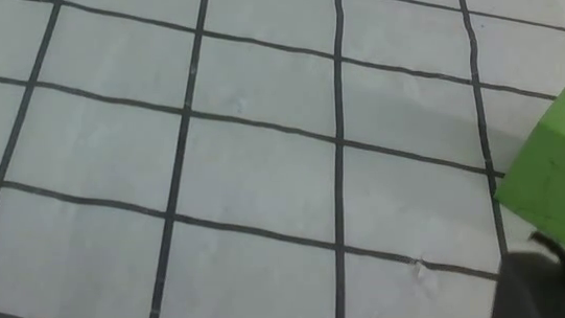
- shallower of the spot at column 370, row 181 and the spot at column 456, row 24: spot at column 370, row 181
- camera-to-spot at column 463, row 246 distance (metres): 0.27
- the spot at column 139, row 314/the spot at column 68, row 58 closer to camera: spot at column 139, row 314
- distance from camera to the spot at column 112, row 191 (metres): 0.26
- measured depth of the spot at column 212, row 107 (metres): 0.29
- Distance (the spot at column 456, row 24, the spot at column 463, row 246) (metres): 0.10
